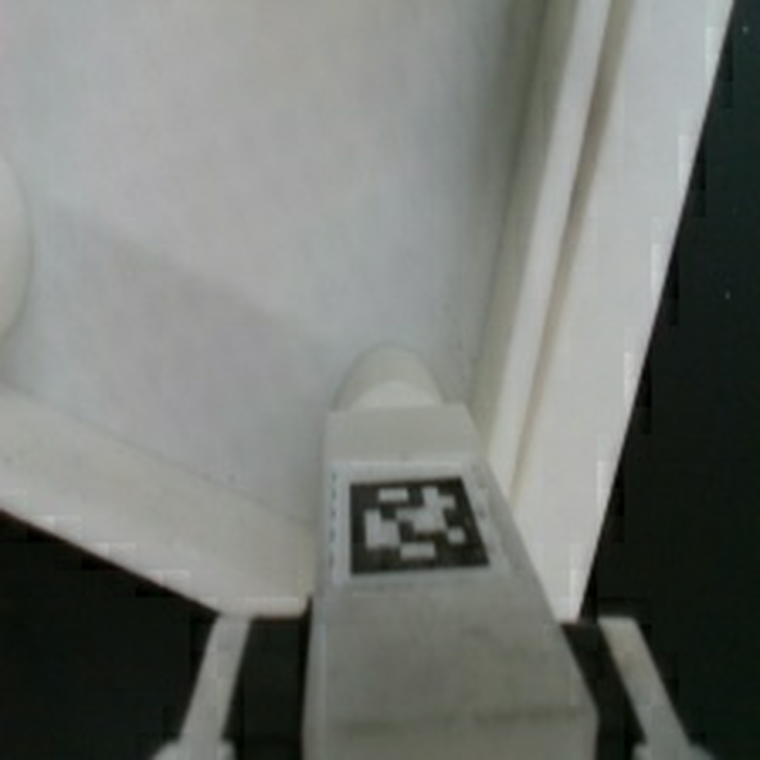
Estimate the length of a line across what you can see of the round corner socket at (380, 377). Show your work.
Actual span ≈ 2.3 cm
Endpoints: (346, 380), (430, 375)
Span in pixels = √((430 - 346)² + (380 - 375)²) = 84 px
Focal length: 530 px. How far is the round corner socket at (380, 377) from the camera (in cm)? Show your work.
Distance from the camera = focal length × actual span / span in pixels = 530 × 2.3 / 84 = 14.5 cm
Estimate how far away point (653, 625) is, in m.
0.16
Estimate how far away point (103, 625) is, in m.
0.15
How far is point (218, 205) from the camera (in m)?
0.14
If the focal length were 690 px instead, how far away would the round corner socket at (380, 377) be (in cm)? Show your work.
Distance from the camera = focal length × actual span / span in pixels = 690 × 2.3 / 84 = 18.9 cm
